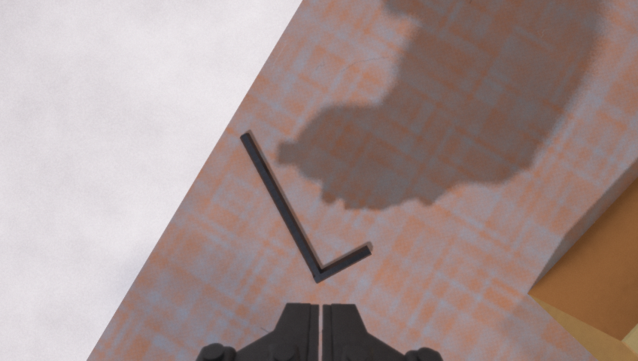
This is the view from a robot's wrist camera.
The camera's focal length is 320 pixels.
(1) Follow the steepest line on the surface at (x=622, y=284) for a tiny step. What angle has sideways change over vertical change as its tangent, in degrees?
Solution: approximately 0°
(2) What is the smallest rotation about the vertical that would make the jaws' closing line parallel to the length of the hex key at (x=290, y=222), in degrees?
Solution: approximately 61°
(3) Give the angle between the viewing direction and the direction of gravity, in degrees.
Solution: approximately 2°
